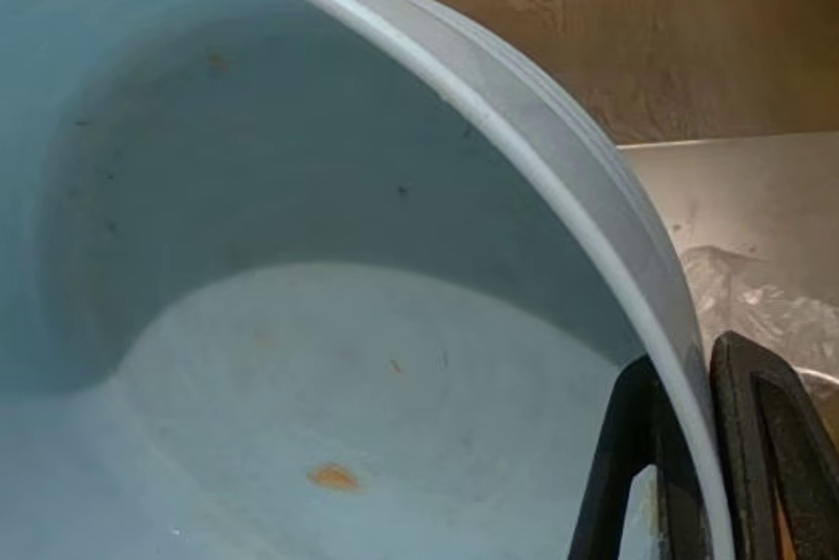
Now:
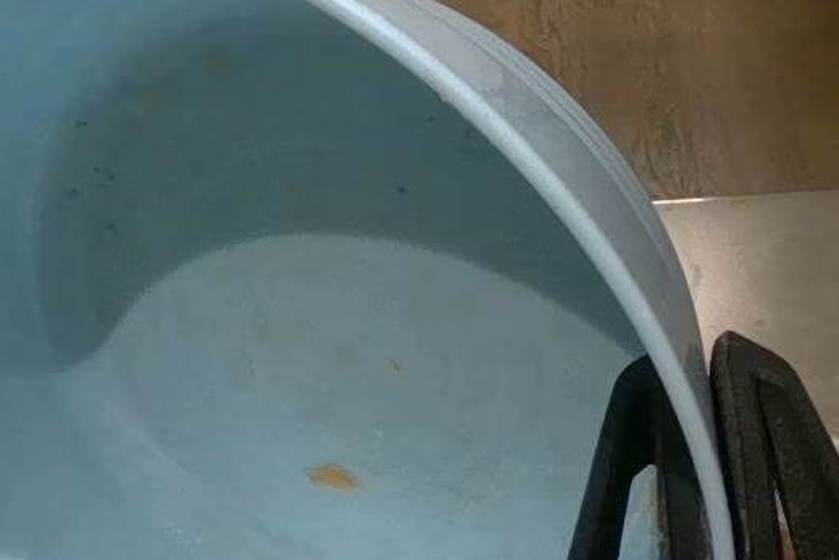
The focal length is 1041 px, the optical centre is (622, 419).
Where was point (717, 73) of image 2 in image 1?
[712, 29]
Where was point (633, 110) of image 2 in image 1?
[632, 63]
